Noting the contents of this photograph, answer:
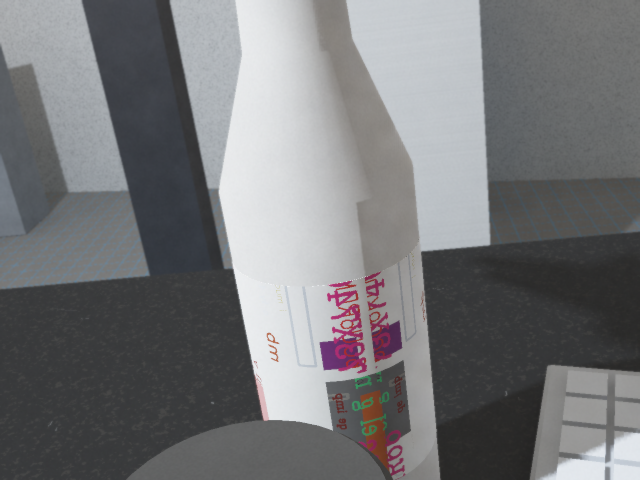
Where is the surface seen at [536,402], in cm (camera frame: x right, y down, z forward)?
(9.7, 7.3, 33.3)

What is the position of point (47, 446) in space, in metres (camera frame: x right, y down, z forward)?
(-0.129, 0.097, 0.351)

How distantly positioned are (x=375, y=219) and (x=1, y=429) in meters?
0.26

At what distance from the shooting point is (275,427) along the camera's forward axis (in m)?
0.18

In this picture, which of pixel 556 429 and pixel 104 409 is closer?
pixel 556 429

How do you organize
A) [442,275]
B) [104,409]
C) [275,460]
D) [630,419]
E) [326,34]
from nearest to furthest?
1. [275,460]
2. [326,34]
3. [630,419]
4. [104,409]
5. [442,275]

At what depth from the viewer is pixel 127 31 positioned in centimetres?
133.8

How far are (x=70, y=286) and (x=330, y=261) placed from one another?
356 millimetres

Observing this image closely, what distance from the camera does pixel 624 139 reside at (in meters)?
2.41

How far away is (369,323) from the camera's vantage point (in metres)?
0.22

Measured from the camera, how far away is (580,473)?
265 mm

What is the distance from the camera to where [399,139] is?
22.0cm

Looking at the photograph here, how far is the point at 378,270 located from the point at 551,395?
140mm

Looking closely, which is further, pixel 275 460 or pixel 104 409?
pixel 104 409

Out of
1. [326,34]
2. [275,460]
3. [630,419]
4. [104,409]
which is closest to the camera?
[275,460]

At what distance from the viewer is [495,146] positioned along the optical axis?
2.54 m

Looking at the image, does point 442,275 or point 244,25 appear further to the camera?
point 442,275

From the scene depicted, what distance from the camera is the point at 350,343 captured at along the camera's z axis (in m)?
0.22

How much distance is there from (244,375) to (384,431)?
6.39 inches

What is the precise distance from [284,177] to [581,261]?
0.30 metres

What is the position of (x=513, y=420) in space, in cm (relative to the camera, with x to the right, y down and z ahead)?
(8.4, 7.9, 32.4)

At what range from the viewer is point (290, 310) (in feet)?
0.71

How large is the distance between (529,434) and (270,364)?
0.14 metres
